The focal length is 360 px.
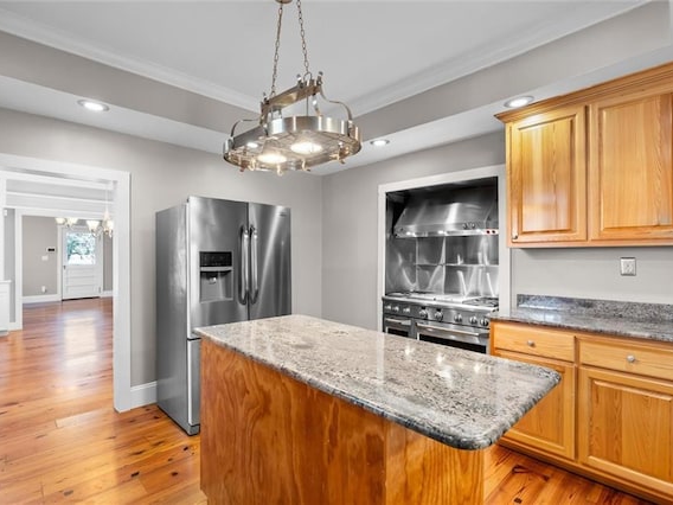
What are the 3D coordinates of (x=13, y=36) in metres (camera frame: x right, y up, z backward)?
(-1.94, 1.30, -2.20)

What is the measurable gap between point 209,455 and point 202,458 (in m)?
0.10

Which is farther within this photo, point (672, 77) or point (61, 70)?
point (61, 70)

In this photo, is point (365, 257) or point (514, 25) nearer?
point (514, 25)

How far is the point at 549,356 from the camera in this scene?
2.23 meters

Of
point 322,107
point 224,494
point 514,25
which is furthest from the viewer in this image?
point 322,107

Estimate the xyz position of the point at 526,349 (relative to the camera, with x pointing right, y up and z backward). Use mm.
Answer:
(1224, -621, -2335)

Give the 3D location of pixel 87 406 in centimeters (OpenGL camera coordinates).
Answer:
(-223, -138, -329)

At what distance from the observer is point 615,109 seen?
2195 millimetres

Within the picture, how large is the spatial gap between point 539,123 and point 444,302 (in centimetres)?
155

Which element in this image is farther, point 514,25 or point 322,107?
point 322,107

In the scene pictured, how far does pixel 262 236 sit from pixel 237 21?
5.45ft

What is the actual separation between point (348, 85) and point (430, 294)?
6.96ft

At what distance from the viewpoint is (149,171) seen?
3.35 meters

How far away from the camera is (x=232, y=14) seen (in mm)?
2102

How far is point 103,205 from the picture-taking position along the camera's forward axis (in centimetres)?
916

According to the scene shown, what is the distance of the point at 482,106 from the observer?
8.23 ft

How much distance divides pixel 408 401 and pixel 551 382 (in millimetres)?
512

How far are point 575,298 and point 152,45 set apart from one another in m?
3.37

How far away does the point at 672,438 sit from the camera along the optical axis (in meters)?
1.82

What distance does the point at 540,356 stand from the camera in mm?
2270

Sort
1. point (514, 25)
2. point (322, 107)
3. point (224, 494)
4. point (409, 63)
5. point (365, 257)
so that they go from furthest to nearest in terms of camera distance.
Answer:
point (365, 257), point (322, 107), point (409, 63), point (514, 25), point (224, 494)

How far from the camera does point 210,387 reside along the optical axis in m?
1.92
